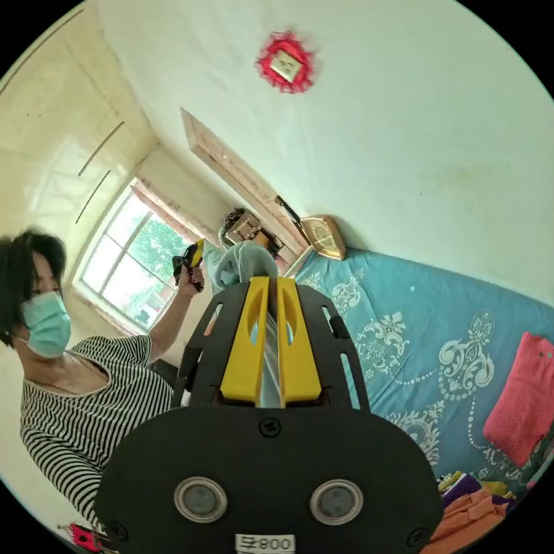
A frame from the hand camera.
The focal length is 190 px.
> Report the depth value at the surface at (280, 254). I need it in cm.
approximately 328.3 centimeters
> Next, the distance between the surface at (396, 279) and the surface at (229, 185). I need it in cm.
approximately 255.6 centimeters
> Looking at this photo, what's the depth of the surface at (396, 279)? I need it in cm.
approximately 96.1 centimeters
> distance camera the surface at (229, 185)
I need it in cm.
approximately 260.2 centimeters
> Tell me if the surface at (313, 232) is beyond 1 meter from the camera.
yep
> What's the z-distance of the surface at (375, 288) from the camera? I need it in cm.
approximately 105.2 centimeters
